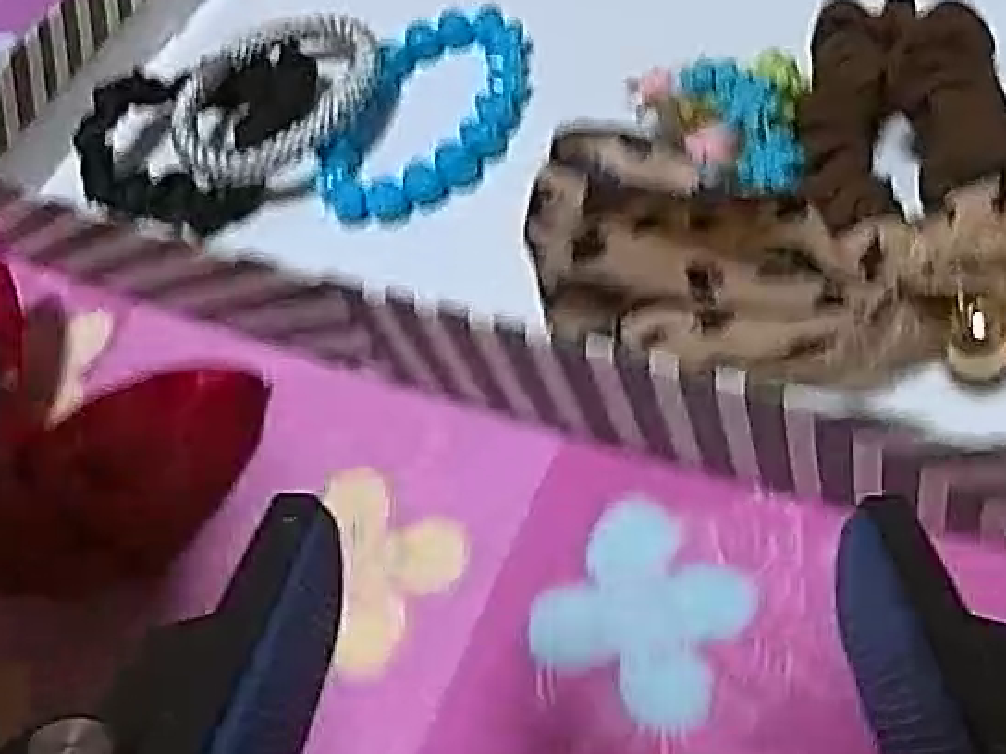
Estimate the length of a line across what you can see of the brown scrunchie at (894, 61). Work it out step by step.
Real size ≈ 4.2 cm
Opposite edges: (798, 124), (995, 74)
Apparent size = √((995 - 798)² + (124 - 74)²) = 203 px
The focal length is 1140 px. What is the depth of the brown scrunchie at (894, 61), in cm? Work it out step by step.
Depth = focal length · real size / apparent size = 1140 · 4.2 / 203 = 23.6 cm
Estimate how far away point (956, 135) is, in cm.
20.9
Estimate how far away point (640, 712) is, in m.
0.176
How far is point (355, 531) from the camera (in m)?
0.211
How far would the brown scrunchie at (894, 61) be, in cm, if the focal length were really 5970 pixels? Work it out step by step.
Depth = focal length · real size / apparent size = 5970 · 4.2 / 203 = 123.5 cm
